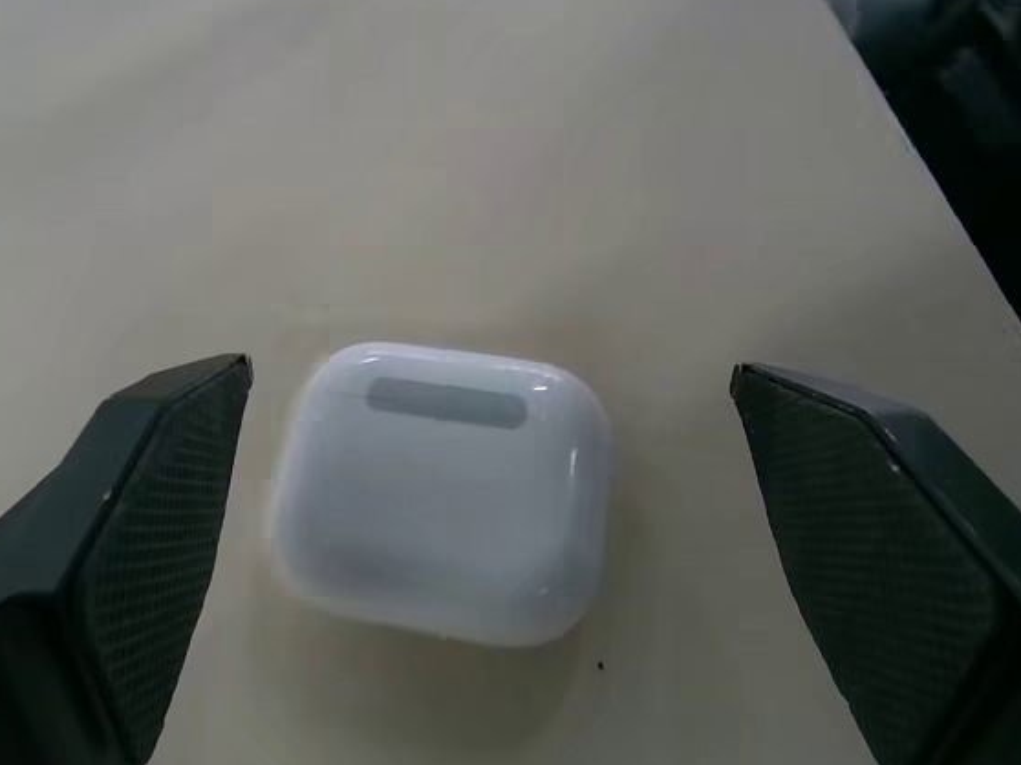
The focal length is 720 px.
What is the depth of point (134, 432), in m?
0.070
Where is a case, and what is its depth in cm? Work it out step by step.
Position in the image: (445, 487)
Opposite edges: (276, 469), (606, 516)
Span in the image = sqrt((606 - 276)^2 + (516 - 469)^2) = 333 px
Actual span ≈ 5.7 cm
Distance from the camera = focal length * actual span / span in the image = 720 * 5.7 / 333 = 12.3 cm
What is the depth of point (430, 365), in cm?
13.1
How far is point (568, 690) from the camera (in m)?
0.102
